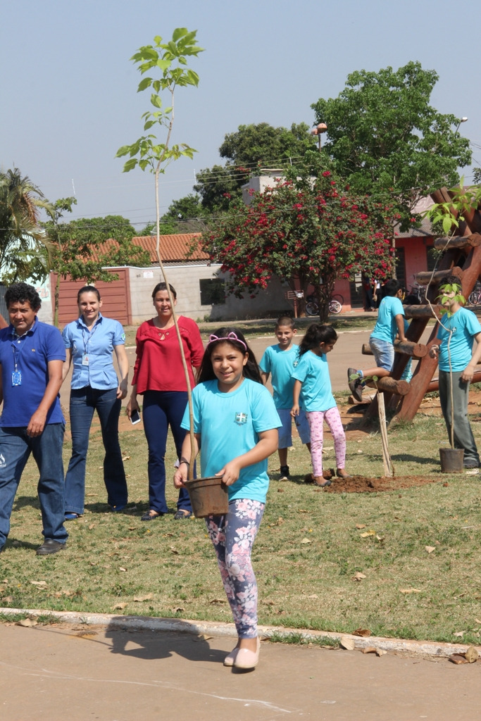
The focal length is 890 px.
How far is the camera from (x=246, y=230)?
3192 cm

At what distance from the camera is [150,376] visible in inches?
298

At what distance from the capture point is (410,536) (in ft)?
21.4

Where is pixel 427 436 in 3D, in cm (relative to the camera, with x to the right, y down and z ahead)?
(242, 98, 1157)

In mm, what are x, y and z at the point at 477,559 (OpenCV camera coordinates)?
(1558, 1306, 5871)

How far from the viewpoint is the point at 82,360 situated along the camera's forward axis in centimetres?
791

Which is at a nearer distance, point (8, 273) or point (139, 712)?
point (139, 712)

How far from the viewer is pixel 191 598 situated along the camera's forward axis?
17.9 ft

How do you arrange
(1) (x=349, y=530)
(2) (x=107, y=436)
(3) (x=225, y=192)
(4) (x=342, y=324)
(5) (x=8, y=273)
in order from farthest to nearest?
(3) (x=225, y=192) > (4) (x=342, y=324) > (5) (x=8, y=273) > (2) (x=107, y=436) > (1) (x=349, y=530)

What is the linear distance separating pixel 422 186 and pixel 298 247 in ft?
39.0

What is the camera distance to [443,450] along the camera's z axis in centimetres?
897

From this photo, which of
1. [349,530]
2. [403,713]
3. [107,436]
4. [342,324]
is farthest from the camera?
[342,324]

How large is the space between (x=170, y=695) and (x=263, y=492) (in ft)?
3.38

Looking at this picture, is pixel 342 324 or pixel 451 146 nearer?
pixel 342 324

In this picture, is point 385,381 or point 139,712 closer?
point 139,712

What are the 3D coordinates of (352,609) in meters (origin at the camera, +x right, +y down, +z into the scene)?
(0.63, 1.41, 5.05)

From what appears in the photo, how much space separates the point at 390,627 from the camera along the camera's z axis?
467 cm

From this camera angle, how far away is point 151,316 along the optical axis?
4147cm

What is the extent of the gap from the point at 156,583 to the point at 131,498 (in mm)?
3236

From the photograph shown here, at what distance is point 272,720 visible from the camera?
3.59m

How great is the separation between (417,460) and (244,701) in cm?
651

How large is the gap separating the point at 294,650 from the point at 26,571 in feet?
8.28

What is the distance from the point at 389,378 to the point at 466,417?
8.75 feet
